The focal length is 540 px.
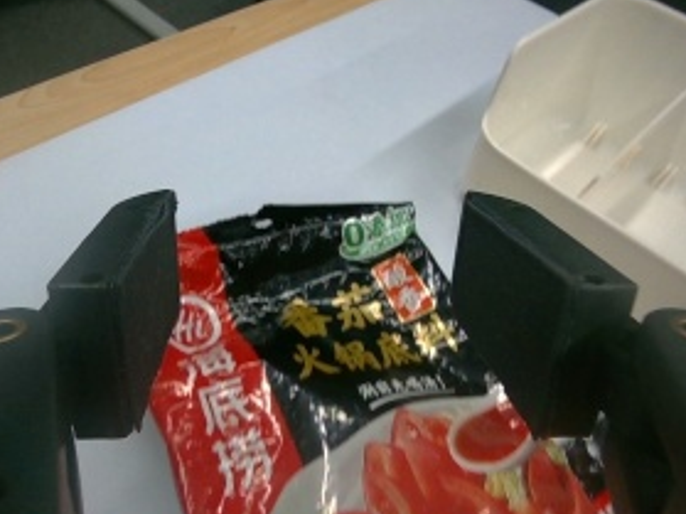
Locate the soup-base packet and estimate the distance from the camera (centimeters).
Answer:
[343,367], 21.2 centimeters

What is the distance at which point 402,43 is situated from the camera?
435 mm

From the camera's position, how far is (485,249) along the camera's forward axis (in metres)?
0.102

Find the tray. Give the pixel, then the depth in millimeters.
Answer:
(677, 146), 352 millimeters

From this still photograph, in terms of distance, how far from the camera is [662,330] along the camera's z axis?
0.254ft

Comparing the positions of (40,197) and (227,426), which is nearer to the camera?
(227,426)

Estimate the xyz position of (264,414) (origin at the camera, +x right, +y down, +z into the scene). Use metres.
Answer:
(-0.029, 0.057, 0.190)

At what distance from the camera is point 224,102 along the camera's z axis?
0.342 meters

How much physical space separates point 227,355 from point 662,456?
156 mm

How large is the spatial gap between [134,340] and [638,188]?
36.7cm

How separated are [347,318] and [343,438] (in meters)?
0.062

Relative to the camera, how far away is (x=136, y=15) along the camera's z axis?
4.971 ft

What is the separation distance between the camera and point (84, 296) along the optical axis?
7.0cm

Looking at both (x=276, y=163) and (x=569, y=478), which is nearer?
(x=569, y=478)

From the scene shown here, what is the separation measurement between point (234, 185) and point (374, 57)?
18.1 centimetres

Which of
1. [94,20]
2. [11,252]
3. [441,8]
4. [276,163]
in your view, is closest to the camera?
[11,252]

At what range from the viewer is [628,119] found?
36.3 centimetres

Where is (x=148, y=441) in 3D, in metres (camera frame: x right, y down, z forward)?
(-0.077, 0.073, 0.203)

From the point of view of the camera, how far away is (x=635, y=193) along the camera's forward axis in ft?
1.190
